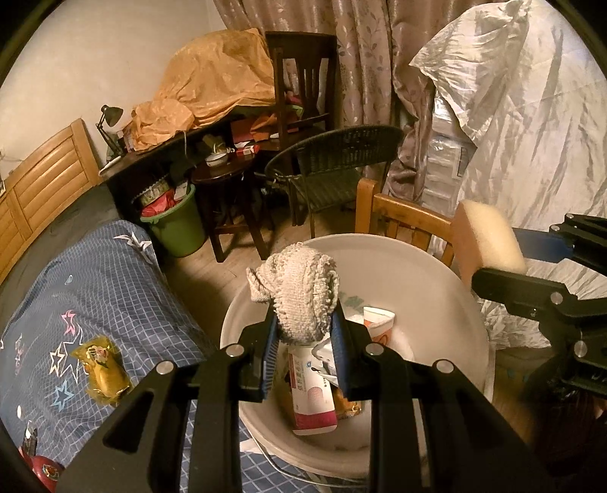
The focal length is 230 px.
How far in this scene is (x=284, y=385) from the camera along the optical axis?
302mm

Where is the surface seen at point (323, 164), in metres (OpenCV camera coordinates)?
(0.051, -0.259, 0.664)

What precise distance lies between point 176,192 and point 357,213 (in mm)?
1012

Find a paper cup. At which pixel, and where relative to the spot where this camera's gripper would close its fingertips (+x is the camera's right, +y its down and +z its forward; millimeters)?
[378, 326], offset (104, 75, 186)

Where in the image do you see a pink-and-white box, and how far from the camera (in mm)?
(313,394), 272 mm

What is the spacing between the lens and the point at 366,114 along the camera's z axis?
890 millimetres

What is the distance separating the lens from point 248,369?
0.235 feet

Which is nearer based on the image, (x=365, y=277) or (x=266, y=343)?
(x=266, y=343)

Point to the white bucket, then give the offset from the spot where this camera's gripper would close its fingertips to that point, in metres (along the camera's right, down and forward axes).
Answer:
(448, 303), offset (0.157, 0.024, 0.089)

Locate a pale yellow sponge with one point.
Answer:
(489, 239)

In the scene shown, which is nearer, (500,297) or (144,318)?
(500,297)

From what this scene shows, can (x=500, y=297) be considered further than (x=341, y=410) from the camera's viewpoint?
No

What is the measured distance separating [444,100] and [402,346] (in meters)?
0.67

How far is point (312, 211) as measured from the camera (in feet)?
2.79

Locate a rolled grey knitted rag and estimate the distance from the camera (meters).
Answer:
(300, 294), 0.104 meters

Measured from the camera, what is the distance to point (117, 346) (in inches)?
8.20

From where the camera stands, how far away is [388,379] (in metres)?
0.06

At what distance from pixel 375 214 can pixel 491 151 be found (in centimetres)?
24.7

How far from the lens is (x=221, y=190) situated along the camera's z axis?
1.07 meters

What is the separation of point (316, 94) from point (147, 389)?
1210 millimetres

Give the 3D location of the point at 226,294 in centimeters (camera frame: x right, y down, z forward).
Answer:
(-34.5, 18.8, 96.2)

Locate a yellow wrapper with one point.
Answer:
[104, 370]

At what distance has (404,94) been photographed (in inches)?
31.21
